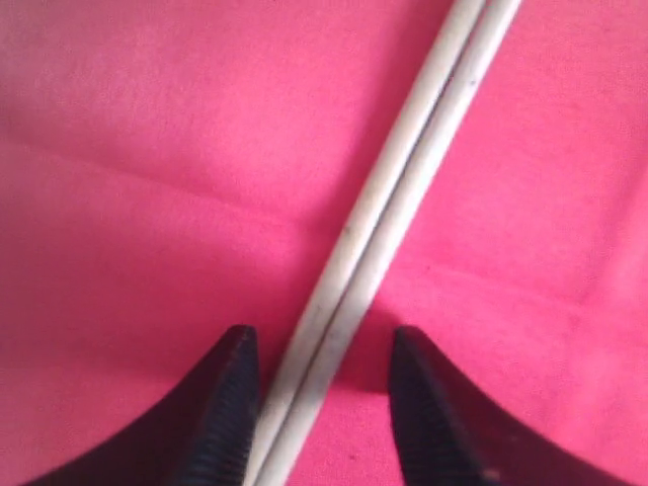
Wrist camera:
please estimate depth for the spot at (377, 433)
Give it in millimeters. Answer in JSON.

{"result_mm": 125}

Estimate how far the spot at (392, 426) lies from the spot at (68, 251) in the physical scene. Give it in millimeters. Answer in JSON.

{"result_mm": 88}

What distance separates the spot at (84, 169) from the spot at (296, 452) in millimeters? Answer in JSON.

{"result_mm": 86}

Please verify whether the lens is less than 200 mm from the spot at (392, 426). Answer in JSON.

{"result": true}

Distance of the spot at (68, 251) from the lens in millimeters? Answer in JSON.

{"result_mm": 123}

